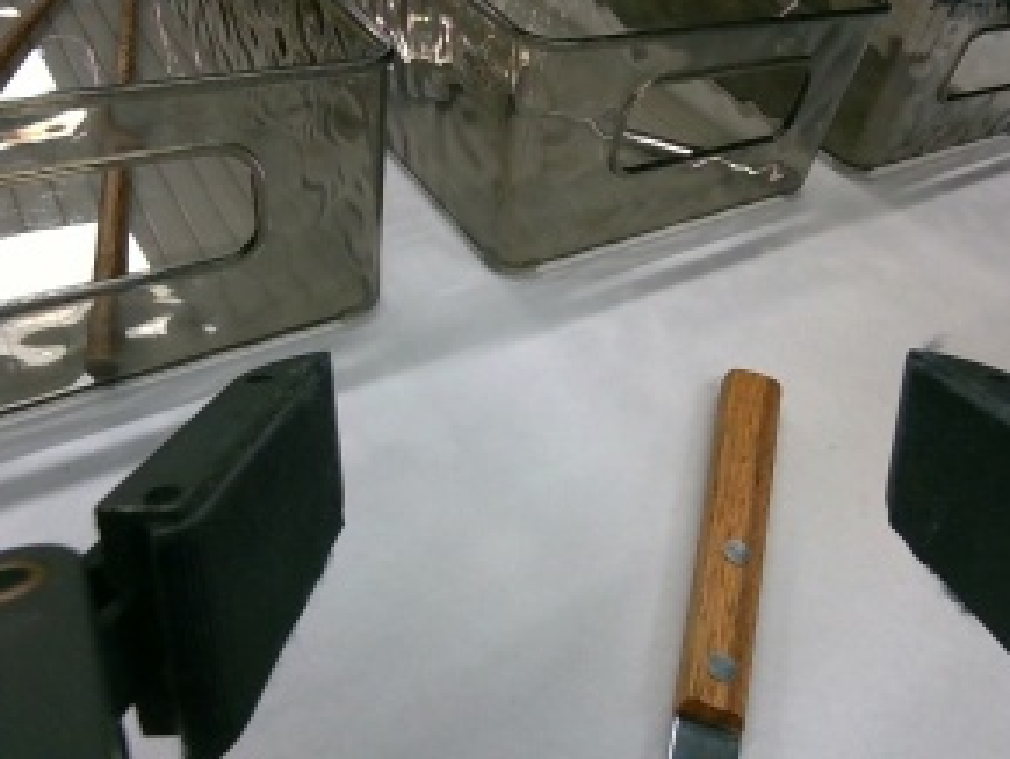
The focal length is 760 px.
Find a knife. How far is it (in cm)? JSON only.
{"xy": [733, 523], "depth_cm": 17.4}
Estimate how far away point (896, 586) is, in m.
0.181
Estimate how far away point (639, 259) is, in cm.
26.1
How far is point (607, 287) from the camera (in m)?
0.246
